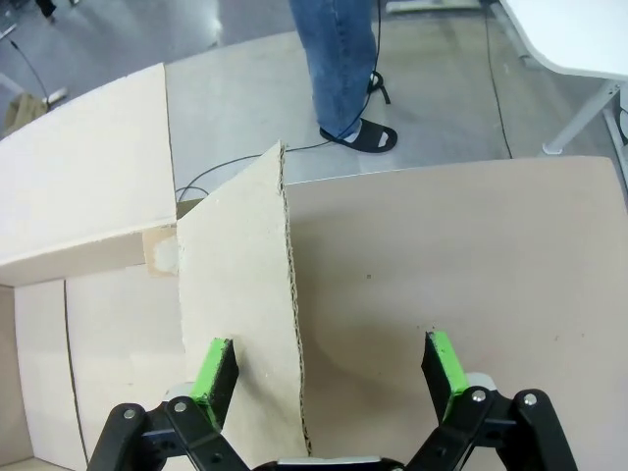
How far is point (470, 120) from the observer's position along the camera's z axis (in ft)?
4.011

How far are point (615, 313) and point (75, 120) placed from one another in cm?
54.0

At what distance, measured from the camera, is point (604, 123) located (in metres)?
1.112

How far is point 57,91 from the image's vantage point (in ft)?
5.240

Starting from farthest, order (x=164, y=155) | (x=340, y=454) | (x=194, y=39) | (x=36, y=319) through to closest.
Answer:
(x=194, y=39), (x=36, y=319), (x=340, y=454), (x=164, y=155)

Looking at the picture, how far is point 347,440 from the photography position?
0.280 meters

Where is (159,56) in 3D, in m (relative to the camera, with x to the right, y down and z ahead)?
(-0.788, -0.946, 1.517)

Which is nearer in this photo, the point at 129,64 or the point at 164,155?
the point at 164,155

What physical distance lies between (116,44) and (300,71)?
1171 mm

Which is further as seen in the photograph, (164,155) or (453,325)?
(453,325)

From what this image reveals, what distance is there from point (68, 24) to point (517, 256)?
290.6 cm

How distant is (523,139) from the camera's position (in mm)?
1173

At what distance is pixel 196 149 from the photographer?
4.504 ft

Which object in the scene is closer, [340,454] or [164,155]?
[164,155]

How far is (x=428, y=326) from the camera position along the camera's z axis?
0.290 metres

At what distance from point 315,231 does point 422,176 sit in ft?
0.369

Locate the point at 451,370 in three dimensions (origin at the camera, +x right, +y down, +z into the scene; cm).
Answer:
(4.6, 4.3, 10.8)

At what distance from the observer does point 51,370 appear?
0.332 meters

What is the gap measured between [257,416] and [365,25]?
761 millimetres

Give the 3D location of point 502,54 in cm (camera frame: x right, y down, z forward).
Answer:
(82.6, -82.7, 125.6)

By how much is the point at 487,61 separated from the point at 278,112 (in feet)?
3.032

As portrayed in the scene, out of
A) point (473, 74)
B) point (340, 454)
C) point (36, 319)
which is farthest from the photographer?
point (473, 74)

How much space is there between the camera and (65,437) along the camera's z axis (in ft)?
1.024
